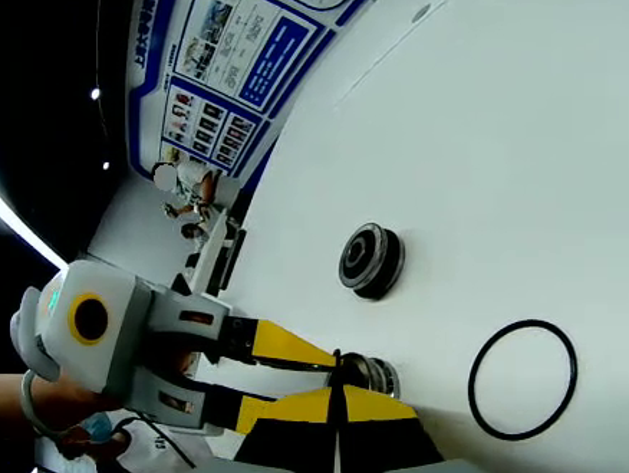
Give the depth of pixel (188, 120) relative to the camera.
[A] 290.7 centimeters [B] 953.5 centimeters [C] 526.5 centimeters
[A]
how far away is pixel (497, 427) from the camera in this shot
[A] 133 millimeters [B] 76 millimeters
[B]
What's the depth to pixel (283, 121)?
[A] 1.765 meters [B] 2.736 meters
[B]
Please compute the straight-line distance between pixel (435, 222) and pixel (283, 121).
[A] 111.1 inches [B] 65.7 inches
[A]
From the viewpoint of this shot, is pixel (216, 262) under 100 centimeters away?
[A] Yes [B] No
[B]
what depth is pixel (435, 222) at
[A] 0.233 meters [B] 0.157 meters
[B]
